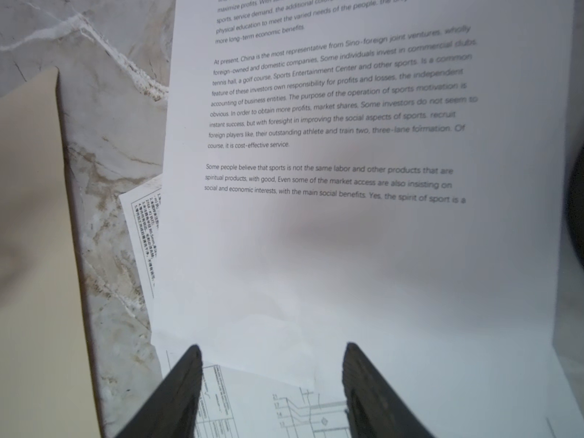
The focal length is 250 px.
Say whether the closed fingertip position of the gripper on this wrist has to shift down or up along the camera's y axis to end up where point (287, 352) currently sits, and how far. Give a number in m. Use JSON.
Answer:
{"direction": "down", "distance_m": 0.021}

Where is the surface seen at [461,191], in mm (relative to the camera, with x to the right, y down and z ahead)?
(78, -12, 121)

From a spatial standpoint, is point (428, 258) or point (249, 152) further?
point (249, 152)

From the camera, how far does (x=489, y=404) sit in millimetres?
117

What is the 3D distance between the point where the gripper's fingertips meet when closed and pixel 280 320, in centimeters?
4.7

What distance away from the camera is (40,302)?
0.19 metres

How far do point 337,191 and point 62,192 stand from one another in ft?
0.71

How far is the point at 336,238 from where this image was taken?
0.13 meters

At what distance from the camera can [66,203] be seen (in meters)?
0.18

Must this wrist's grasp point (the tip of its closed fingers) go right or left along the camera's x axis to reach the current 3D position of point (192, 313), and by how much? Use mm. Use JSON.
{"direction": "left", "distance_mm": 57}

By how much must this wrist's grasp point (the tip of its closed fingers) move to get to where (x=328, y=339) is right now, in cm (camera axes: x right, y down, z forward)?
(2.7, 1.1, 4.0)

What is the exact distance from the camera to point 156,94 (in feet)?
0.54

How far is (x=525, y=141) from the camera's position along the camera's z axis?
115 millimetres

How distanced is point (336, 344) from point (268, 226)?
2.74 inches

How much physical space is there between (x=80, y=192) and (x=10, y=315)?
130mm

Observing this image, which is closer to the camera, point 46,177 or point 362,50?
point 362,50

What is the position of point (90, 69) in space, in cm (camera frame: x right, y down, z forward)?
(-16.0, -11.1, 18.1)

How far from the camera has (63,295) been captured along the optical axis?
0.18m

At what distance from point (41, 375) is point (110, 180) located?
0.16 metres

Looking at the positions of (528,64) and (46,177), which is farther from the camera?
(46,177)

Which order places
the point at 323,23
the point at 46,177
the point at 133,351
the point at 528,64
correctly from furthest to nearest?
the point at 46,177
the point at 133,351
the point at 323,23
the point at 528,64

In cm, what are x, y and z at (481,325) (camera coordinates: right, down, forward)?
(8.5, 4.5, 11.8)

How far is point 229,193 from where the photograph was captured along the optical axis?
15.0 centimetres

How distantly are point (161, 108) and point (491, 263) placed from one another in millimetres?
207

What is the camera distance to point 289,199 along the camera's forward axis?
0.14 meters

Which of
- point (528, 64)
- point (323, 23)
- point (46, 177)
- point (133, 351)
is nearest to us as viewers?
point (528, 64)

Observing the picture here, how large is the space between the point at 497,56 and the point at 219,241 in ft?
0.54
